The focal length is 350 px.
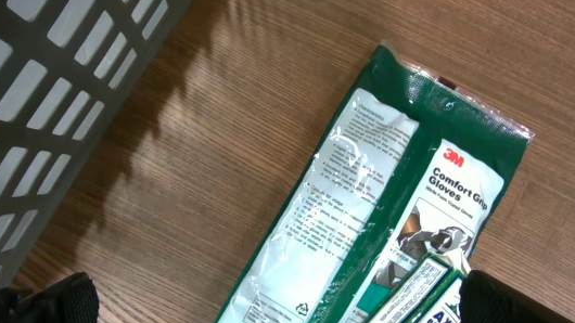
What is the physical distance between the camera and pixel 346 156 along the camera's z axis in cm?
24.5

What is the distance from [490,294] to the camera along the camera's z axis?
0.253 ft

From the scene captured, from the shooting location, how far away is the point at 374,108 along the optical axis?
252 mm

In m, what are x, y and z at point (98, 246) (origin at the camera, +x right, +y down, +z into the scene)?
(-0.134, 0.060, 0.245)

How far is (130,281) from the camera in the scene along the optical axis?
24.3 cm

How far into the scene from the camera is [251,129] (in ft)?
0.85

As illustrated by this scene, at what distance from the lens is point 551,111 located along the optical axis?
0.27m

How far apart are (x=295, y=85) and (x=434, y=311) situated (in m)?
0.18

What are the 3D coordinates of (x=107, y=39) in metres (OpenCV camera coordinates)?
(-0.089, -0.061, 0.173)

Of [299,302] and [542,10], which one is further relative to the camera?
[542,10]

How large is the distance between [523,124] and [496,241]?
92 mm

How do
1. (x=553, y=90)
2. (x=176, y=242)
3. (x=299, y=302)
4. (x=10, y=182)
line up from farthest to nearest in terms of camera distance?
1. (x=553, y=90)
2. (x=176, y=242)
3. (x=299, y=302)
4. (x=10, y=182)

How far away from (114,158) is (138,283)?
0.298 ft

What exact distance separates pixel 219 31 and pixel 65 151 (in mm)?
139

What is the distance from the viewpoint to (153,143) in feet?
0.84

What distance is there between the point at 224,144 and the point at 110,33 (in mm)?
108

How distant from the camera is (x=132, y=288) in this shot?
0.24m

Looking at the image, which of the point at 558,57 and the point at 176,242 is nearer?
the point at 176,242

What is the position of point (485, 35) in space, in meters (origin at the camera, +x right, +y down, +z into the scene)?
(0.155, -0.099, 0.278)

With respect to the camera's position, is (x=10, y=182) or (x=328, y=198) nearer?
(x=10, y=182)

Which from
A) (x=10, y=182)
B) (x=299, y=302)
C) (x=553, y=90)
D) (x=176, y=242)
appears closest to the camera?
(x=10, y=182)

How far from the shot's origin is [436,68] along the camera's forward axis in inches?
10.73

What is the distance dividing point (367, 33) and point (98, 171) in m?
0.23
